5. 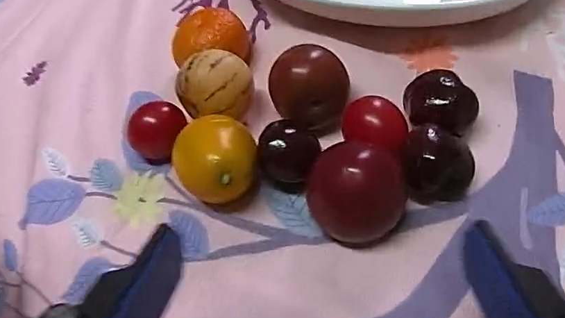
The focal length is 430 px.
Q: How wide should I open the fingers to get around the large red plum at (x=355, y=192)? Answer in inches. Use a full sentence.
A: Edge to edge, the large red plum at (x=355, y=192) spans 1.5 inches.
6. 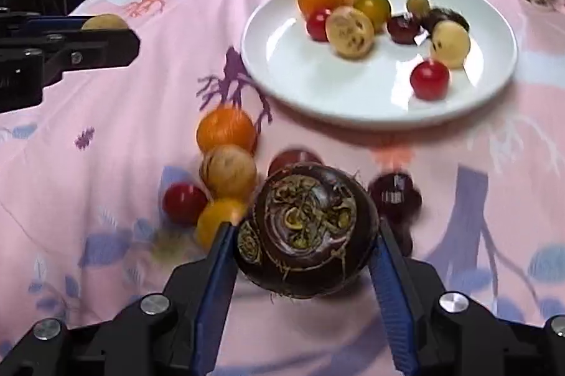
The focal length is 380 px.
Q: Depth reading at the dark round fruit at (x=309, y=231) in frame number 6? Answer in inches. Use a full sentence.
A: Relative to the camera, the dark round fruit at (x=309, y=231) in frame number 6 sits at a depth of 4.1 inches.
